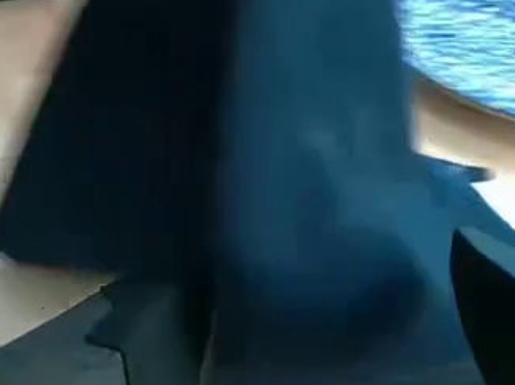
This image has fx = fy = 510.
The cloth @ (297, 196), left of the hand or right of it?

Left.

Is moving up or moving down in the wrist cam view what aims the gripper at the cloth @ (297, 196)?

Up.

